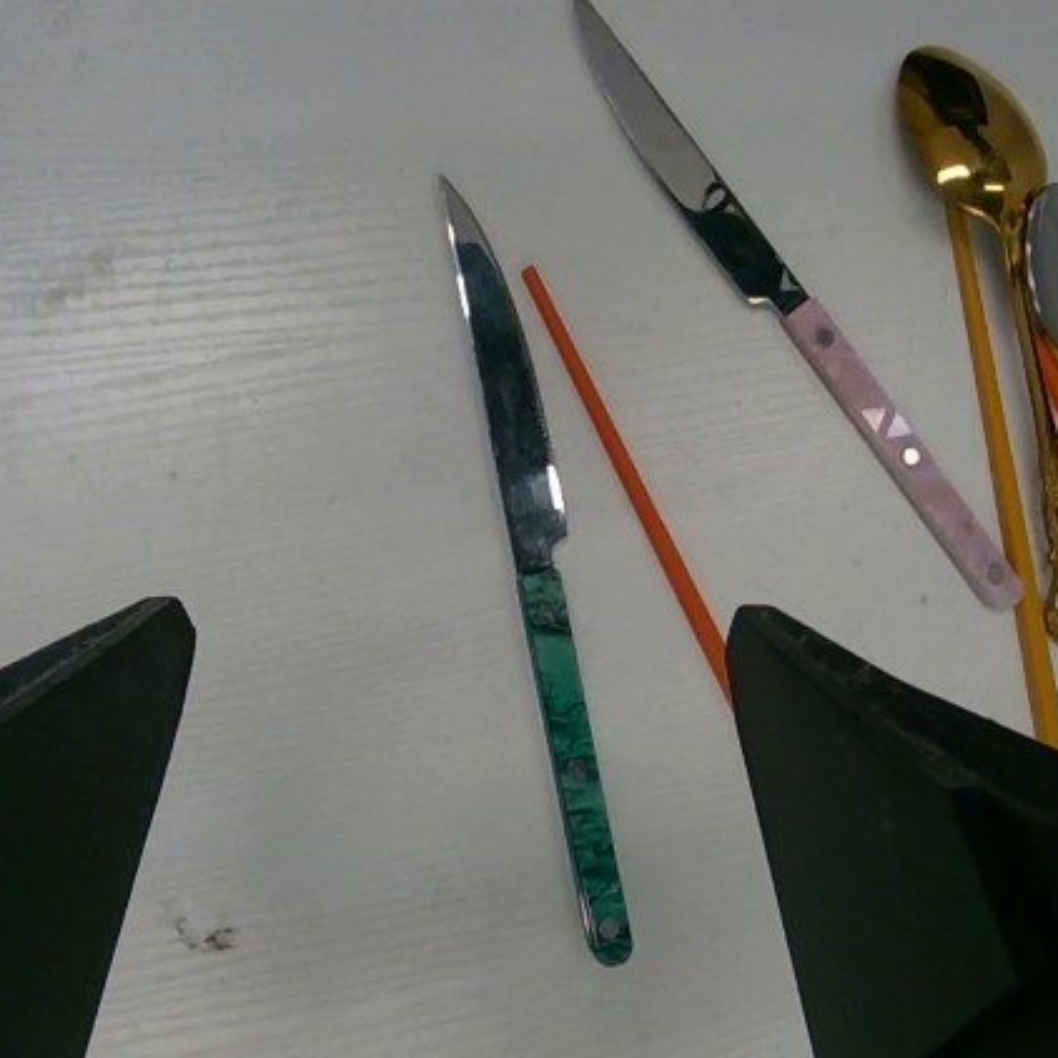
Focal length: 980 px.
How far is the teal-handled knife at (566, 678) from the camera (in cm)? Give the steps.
Actual size ≈ 22.2 cm
Opposite edges: (475, 215), (622, 963)
Size in pixels = sqrt((622 - 475)^2 + (963 - 215)^2) = 762 px
Depth = focal length * actual size / size in pixels = 980 * 22.2 / 762 = 28.6 cm
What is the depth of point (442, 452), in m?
0.29
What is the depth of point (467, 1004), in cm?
27.9
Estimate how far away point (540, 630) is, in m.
0.28
